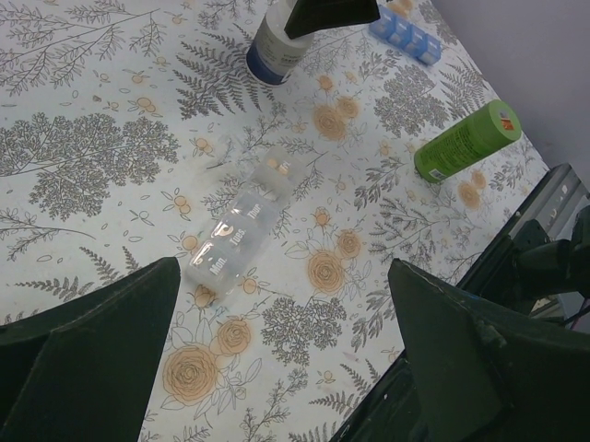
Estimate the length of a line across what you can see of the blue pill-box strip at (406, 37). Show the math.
True size ≈ 3.7 cm
Endpoints: (400, 49), (413, 25)
Apparent size = √((413 − 400)² + (49 − 25)²) = 27 px
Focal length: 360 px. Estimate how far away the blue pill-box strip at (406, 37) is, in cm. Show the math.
Distance from the camera = focal length × true size ÷ apparent size = 360 × 3.7 ÷ 27 = 49.3 cm
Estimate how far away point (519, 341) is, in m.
0.068
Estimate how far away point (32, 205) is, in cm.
25.1
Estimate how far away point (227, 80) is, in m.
0.362
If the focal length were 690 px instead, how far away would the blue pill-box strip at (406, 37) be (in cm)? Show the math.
Distance from the camera = focal length × true size ÷ apparent size = 690 × 3.7 ÷ 27 = 94.6 cm
